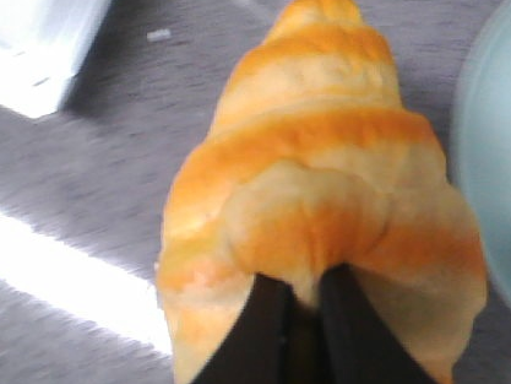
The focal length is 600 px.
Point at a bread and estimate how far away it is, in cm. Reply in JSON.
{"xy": [313, 174], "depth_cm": 11.9}
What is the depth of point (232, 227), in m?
0.113
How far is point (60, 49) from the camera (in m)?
0.231
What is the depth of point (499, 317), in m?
0.272
